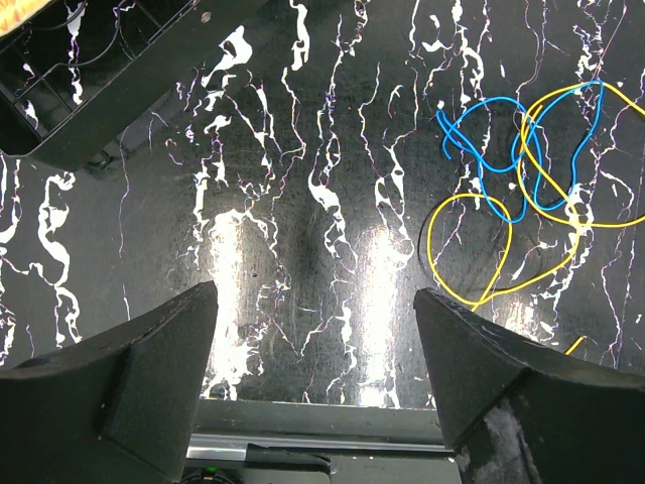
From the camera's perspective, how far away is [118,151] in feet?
1.022

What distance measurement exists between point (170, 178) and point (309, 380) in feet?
0.659

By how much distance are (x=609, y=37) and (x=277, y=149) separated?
29.2 centimetres

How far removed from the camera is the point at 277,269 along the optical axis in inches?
12.69

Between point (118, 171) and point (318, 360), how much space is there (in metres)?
0.224

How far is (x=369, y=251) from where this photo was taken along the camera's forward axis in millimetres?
325

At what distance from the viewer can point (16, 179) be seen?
30.9 cm

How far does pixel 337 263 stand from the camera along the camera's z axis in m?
0.324

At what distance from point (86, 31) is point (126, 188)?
125mm

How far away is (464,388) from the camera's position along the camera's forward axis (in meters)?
0.104

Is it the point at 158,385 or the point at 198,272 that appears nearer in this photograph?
the point at 158,385

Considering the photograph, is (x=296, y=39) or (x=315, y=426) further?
(x=315, y=426)

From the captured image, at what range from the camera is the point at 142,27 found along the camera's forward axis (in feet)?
1.006

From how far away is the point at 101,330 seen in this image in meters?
0.318

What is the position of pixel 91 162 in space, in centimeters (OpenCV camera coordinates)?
(-18.5, -6.6, 30.9)

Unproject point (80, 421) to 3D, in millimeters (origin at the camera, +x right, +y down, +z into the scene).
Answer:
(-39, 28, 62)

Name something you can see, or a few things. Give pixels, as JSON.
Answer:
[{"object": "blue cable", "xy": [498, 170]}]

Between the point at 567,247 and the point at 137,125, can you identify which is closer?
the point at 137,125
